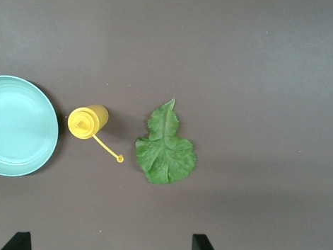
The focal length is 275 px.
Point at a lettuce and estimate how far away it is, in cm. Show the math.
Location: (167, 149)
Endpoints: (150, 116), (175, 180)
Span in pixels = sqrt((175 - 150)^2 + (180 - 116)^2) = 69 px
True span ≈ 14.3 cm
Distance from the camera = focal length * true span / span in pixels = 275 * 14.3 / 69 = 57.0 cm
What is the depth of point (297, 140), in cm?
54.3
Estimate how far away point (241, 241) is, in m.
0.59
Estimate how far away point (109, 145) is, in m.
0.56
